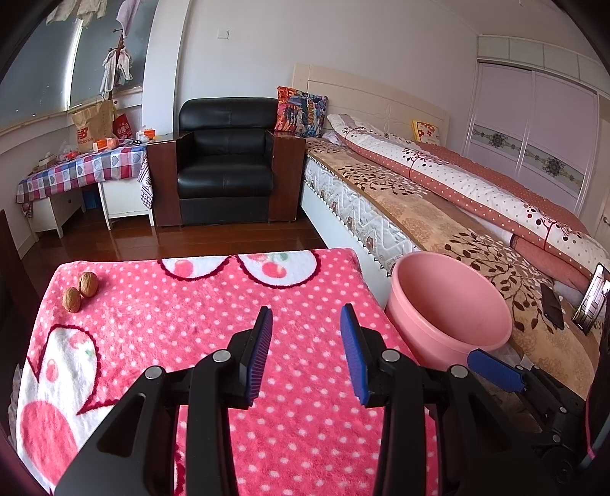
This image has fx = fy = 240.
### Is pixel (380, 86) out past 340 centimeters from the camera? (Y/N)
N

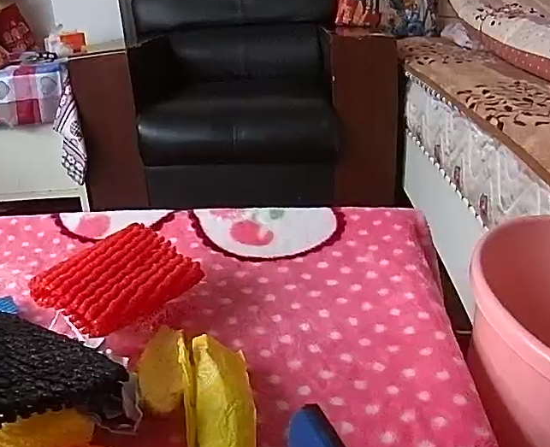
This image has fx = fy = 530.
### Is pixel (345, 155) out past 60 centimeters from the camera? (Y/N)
Y

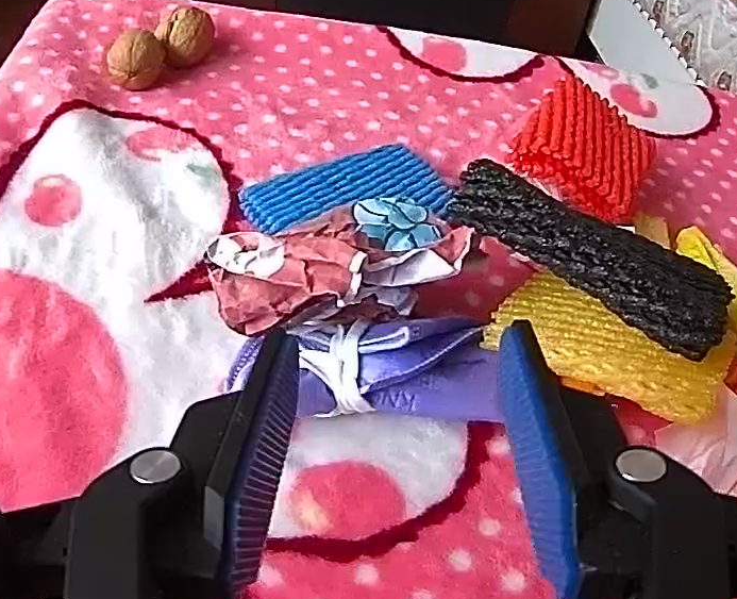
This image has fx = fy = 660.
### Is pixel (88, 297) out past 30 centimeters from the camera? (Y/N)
N

